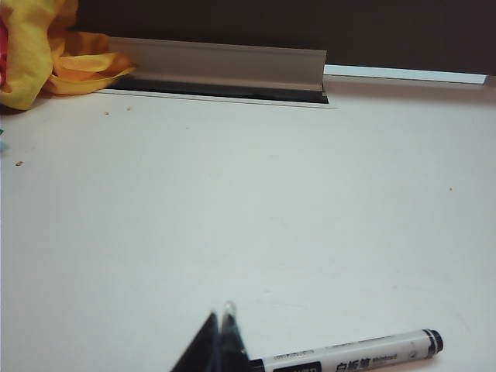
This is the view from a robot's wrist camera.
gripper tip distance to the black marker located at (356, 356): 15 cm
